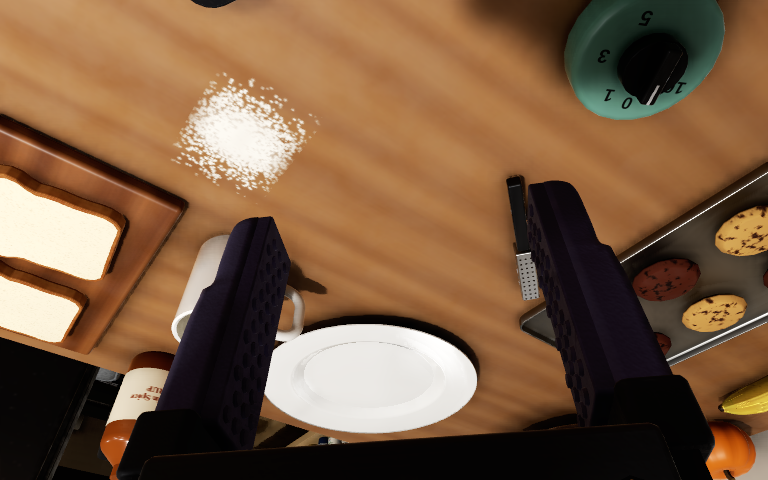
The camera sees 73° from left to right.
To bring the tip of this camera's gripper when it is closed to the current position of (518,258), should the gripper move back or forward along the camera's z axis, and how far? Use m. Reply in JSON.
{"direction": "forward", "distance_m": 0.371}

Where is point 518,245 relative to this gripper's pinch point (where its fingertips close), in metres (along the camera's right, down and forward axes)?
(0.122, 0.009, 0.363)

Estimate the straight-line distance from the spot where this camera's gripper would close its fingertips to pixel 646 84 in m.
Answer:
0.279

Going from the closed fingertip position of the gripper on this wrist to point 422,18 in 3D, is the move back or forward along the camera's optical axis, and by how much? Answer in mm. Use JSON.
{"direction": "forward", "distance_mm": 224}

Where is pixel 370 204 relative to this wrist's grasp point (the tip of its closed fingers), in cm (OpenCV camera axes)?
(-1.7, -2.9, 34.5)

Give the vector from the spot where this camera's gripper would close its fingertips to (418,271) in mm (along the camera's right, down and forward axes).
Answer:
(31, 36, 413)

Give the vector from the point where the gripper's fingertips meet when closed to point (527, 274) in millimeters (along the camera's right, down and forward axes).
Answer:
(138, 38, 388)

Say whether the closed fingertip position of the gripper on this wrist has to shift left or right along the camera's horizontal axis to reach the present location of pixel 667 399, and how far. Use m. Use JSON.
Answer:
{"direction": "right", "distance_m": 0.037}

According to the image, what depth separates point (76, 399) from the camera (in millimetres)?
824

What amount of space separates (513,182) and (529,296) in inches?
6.03

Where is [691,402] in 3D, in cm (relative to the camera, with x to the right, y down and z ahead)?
(4.4, 2.3, 7.5)

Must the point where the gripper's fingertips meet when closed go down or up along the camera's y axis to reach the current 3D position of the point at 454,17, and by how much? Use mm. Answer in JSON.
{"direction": "up", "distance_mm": 147}

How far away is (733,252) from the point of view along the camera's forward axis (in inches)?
19.67

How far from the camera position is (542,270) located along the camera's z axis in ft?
0.370

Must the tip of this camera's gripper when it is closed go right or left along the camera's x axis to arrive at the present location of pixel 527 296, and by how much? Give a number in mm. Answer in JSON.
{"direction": "right", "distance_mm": 145}

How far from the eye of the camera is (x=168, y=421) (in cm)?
8.5

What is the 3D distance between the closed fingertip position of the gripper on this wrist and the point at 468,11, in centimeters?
27.1

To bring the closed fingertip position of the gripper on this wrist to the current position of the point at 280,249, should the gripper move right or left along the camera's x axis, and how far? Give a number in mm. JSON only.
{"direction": "left", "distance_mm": 30}
